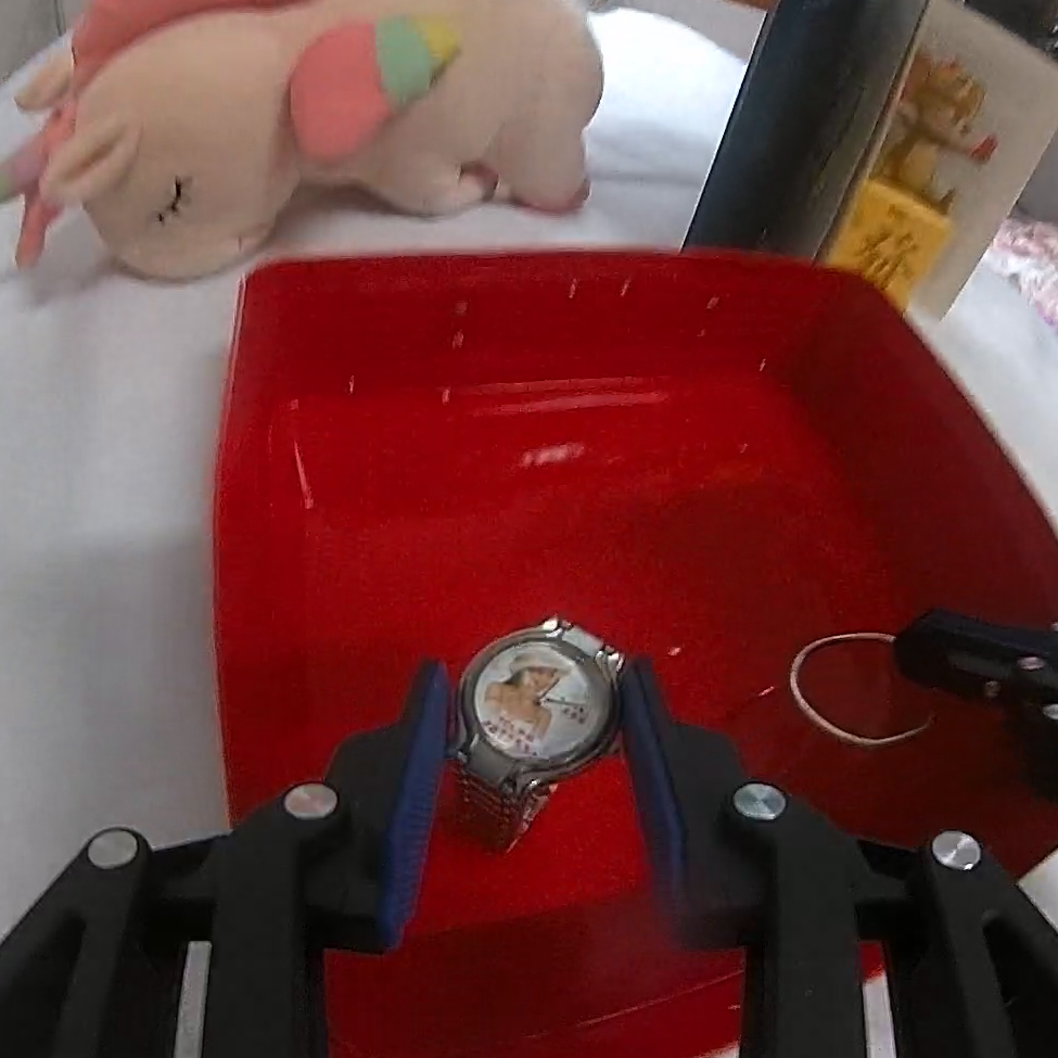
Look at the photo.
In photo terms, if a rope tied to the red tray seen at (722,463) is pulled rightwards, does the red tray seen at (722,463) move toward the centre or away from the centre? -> away from the centre
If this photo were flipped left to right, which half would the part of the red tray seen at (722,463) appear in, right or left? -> left
